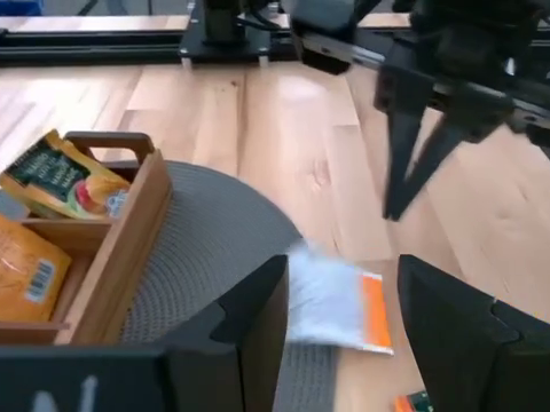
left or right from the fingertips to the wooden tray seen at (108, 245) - Left
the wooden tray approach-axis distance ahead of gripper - 118 mm
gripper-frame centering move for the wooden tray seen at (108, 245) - 141 mm left, 48 mm down
